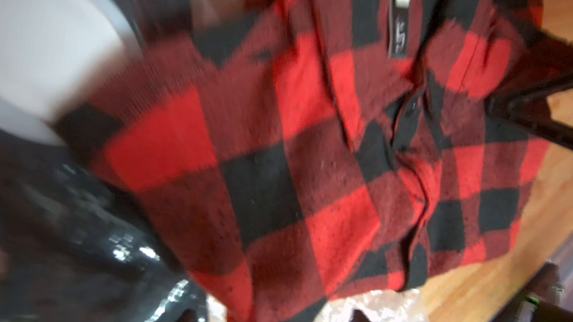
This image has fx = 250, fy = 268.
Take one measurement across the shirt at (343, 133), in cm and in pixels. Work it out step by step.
Actual span ≈ 19.5 cm
Opposite edges: (271, 4), (425, 280)
Span in pixels = √((425 − 271)² + (280 − 4)²) = 316 px
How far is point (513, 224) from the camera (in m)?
0.218
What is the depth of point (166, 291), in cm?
12.1
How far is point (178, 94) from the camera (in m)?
0.094
